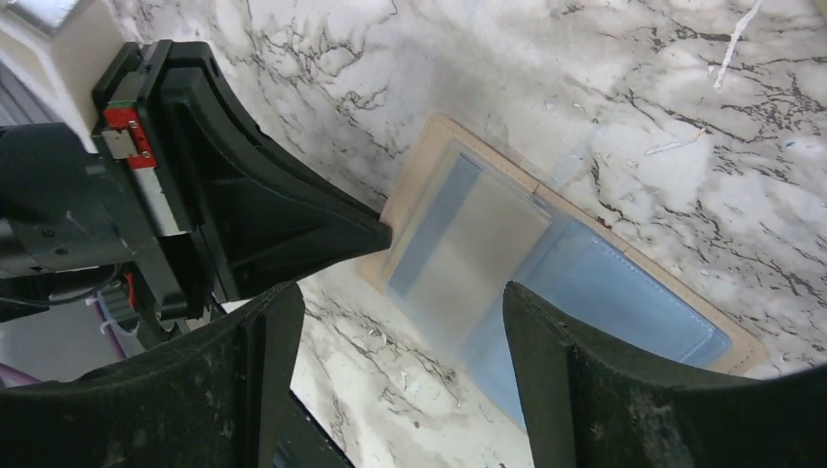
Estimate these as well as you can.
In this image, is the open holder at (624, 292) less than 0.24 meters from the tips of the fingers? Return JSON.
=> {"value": true}
